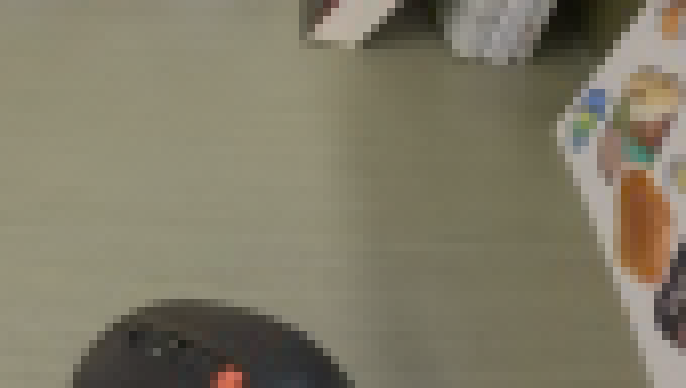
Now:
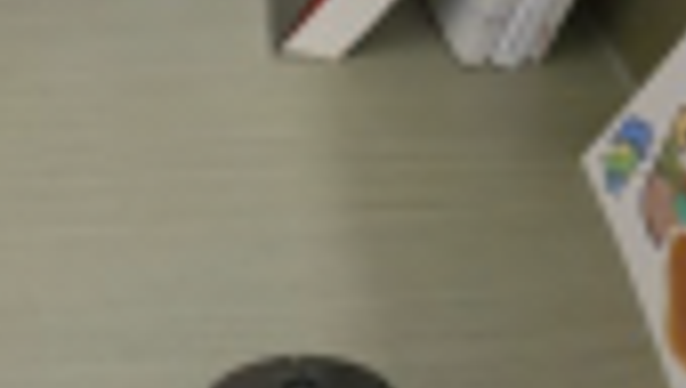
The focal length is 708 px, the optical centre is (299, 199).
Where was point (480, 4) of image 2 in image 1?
[474, 6]
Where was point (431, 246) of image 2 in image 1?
[419, 176]
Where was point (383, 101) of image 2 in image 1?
[389, 78]
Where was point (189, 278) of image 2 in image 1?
[218, 180]
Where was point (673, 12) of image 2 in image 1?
[637, 17]
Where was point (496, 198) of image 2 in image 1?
[476, 149]
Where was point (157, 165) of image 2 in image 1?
[200, 106]
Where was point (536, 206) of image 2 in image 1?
[510, 157]
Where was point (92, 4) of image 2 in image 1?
out of view
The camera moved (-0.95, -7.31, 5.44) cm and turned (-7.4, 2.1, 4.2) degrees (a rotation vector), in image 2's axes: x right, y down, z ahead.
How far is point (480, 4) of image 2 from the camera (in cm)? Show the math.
In image 1: (474, 6)
Lens distortion: too large to triangulate
Estimated depth ≈ 31.1 cm
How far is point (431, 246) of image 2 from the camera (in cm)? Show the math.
In image 1: (419, 176)
Lens distortion: small
Corrected for the turn = (419, 176) rotated by (7.4, -2.1, -4.2) degrees = (388, 76)
Disparity in y = 76 − 246 = -170 px
Pixels from centre = 76 − 199 = -123 px
Depth = (focal length × move down − pixels from centre × move ahead) ÷ disparity = (708 × (-7.31) − (-123) × 5.44) ÷ (-170) = (-5175.48 − (-669.12)) ÷ (-170) = -4506.36 ÷ (-170) = 26.5 cm
